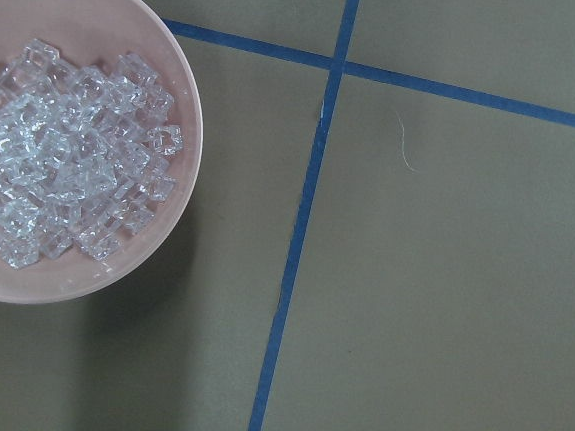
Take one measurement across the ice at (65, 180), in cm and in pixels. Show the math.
Real span: about 13.8 cm
Endpoints: (65, 61), (65, 251)
Span in the image = 251 - 61 = 190 px
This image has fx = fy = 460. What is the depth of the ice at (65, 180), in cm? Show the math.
Distance from the camera = focal length * real span / span in the image = 460 * 13.8 / 190 = 33.4 cm
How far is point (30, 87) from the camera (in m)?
0.33
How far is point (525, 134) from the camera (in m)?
0.37
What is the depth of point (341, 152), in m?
0.37
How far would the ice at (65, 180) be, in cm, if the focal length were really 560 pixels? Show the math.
Distance from the camera = focal length * real span / span in the image = 560 * 13.8 / 190 = 40.7 cm
